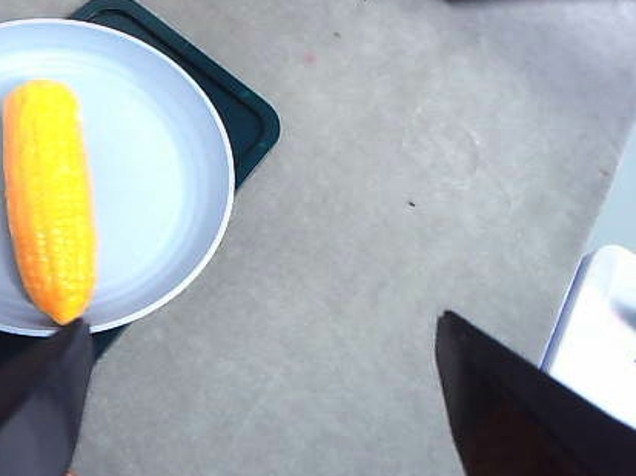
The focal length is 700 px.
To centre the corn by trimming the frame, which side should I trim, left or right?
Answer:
right
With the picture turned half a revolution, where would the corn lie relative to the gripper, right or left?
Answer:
right
